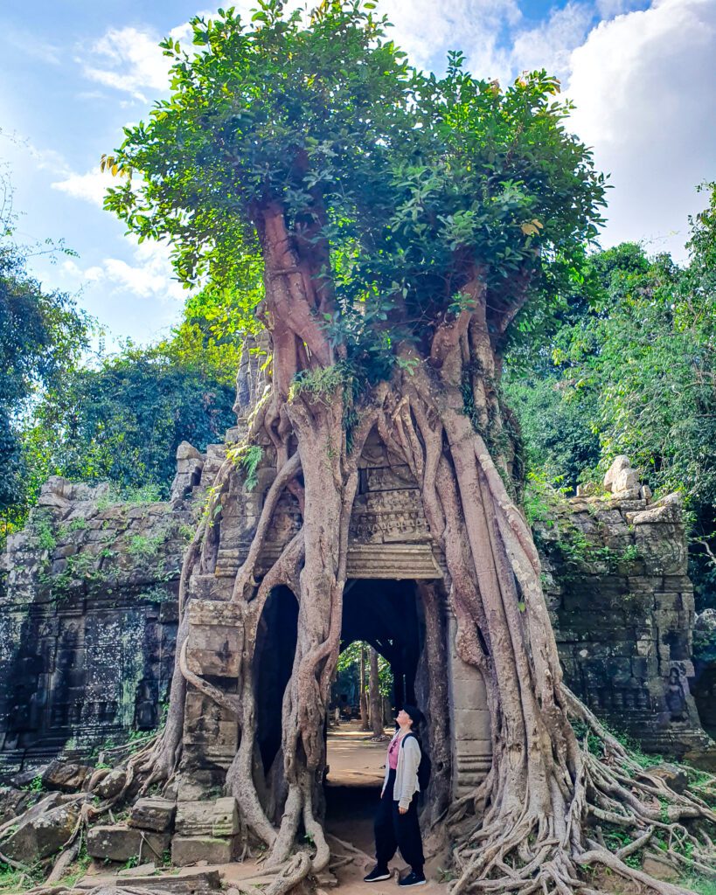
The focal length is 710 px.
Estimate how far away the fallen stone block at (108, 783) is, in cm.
567.6
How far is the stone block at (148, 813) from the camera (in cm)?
510.9
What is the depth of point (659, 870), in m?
4.391
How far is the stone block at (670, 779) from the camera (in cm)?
546.9
